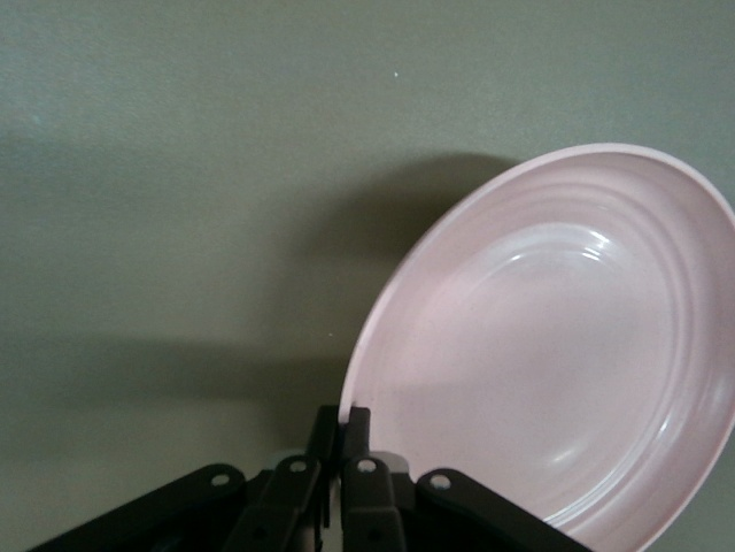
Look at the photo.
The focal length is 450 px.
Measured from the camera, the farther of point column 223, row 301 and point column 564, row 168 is point column 223, row 301.
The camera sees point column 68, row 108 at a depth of one hundred sixty-seven millimetres.
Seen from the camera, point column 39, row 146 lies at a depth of one hundred sixty-nine millimetres.
